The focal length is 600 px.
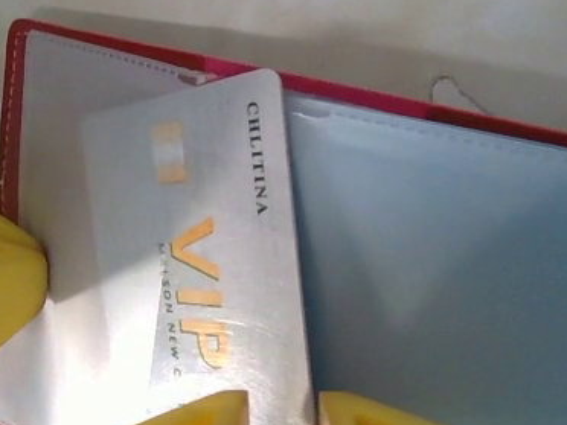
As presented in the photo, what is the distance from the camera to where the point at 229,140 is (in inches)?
4.42

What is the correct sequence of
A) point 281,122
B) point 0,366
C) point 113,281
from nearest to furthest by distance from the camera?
point 281,122, point 113,281, point 0,366

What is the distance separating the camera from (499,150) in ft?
0.303

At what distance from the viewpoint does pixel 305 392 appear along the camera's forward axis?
0.351ft

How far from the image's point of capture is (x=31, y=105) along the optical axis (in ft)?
0.465

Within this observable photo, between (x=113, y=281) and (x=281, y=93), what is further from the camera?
(x=113, y=281)

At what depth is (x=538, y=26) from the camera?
0.315ft

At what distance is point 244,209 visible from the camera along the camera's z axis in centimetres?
11.2

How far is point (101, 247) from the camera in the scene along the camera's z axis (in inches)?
5.14

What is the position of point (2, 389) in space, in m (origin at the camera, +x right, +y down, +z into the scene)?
(-0.072, 0.045, 0.154)

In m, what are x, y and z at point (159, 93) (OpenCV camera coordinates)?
(-0.025, -0.024, 0.121)

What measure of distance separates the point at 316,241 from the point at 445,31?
43mm

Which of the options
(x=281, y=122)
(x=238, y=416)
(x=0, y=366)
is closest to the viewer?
(x=238, y=416)

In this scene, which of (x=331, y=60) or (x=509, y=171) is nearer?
(x=509, y=171)

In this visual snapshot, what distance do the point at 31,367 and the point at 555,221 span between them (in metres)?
0.123

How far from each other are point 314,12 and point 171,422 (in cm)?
7.6

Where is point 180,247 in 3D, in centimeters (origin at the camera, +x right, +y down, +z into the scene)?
(-2.0, 0.7, 11.9)

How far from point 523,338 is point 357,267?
29 mm

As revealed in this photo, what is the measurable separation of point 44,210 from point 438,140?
93 millimetres

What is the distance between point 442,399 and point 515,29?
62mm

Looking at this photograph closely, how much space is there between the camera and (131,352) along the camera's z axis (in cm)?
12.7

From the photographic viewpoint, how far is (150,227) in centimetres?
12.3

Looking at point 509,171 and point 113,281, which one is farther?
point 113,281
